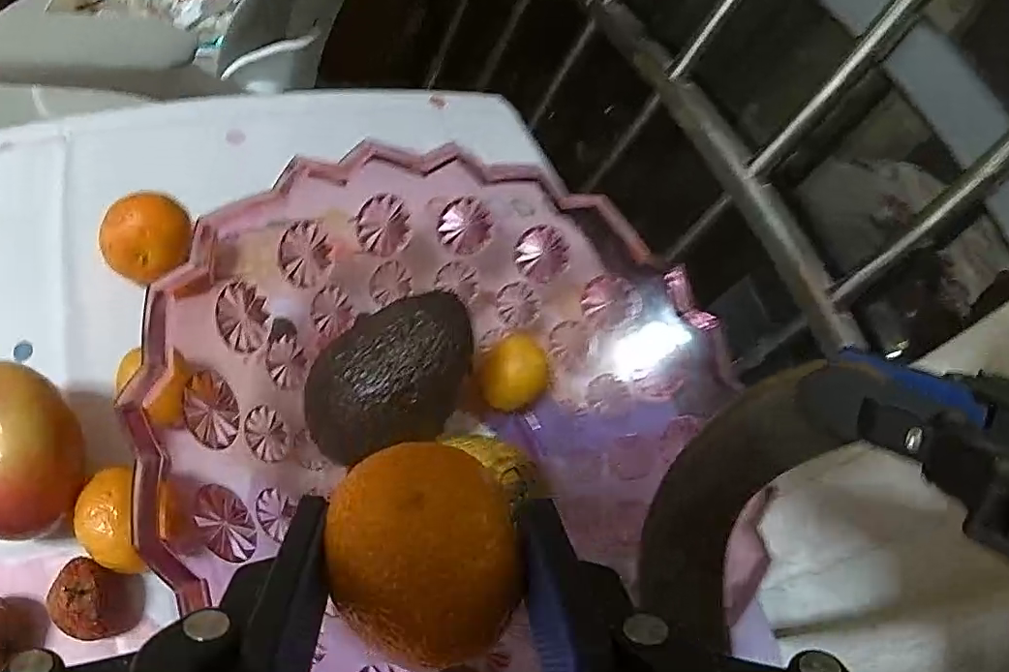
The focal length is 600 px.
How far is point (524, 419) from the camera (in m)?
0.30
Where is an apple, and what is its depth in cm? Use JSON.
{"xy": [9, 441], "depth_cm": 17.1}
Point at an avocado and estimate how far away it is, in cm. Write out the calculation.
Position in the image: (384, 383)
Edges: (304, 404), (472, 352)
Size in the image = √((472 - 304)² + (404 - 352)²) = 176 px
Real size ≈ 6.8 cm
Distance = focal length × real size / size in the image = 600 × 6.8 / 176 = 23.2 cm
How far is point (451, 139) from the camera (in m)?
0.39
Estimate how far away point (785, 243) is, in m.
0.38
